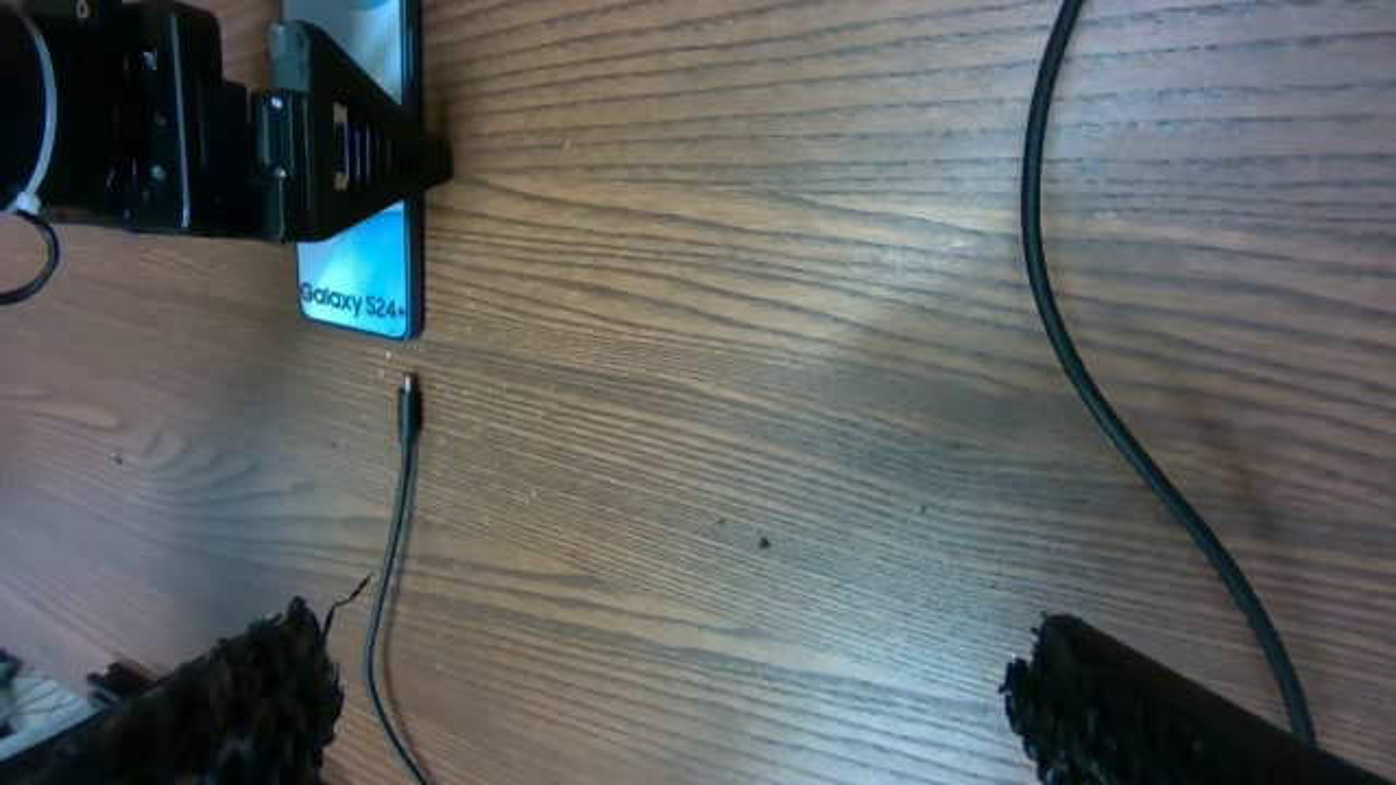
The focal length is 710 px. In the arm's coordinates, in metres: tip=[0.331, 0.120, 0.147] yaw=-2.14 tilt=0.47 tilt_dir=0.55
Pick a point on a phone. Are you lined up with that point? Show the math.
Phone: at (360, 269)
Going straight down, the gripper lands at: (890, 397)
Offset right in the image ~ -0.233 m
Offset up in the image ~ 0.035 m
Image right, in the arm's axes = (cos(yaw), sin(yaw)) = (cos(-2.14), sin(-2.14)) = (-0.539, -0.842)
Image up, in the arm's axes = (-sin(yaw), cos(yaw)) = (0.842, -0.539)
Move = offset right * image right + offset up * image up = -0.233 * (-0.539, -0.842) + 0.035 * (0.842, -0.539) = (0.155, 0.177) m
Goal = tip + move = (0.331, 0.120) + (0.155, 0.177) = (0.486, 0.297) m
Distance to move = sqrt(0.155**2 + 0.177**2) = 0.235 m
Lined up (within 0.02 m)? 0.235 >= 0.02, so no
